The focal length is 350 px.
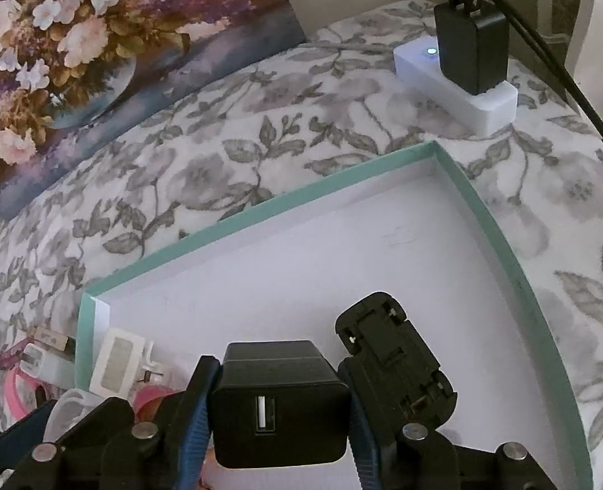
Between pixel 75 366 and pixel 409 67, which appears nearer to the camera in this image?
pixel 75 366

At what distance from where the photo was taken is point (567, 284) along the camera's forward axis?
16.4 cm

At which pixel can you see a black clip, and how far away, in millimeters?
(399, 356), 154 millimeters

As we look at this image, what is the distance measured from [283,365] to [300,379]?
0.050 ft

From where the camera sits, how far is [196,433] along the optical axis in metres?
0.079

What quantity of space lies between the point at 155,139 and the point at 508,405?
1.386 ft

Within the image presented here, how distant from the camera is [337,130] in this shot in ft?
0.923

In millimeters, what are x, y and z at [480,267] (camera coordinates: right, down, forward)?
(107, 11, 187)

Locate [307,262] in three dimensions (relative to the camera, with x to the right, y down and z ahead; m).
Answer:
(0.004, 0.011, 0.224)

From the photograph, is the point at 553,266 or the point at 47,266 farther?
the point at 47,266

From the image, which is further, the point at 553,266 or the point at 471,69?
the point at 471,69

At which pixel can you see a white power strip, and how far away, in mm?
(455,94), 233 mm

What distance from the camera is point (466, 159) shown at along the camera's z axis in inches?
9.04

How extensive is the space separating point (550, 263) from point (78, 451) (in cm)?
24.2

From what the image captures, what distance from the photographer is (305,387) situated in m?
0.094

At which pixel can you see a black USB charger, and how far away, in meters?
[280, 406], 0.093 meters

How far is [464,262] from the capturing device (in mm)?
192

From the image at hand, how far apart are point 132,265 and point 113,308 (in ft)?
0.175

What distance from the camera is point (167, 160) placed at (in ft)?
1.121

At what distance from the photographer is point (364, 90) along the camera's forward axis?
298 mm
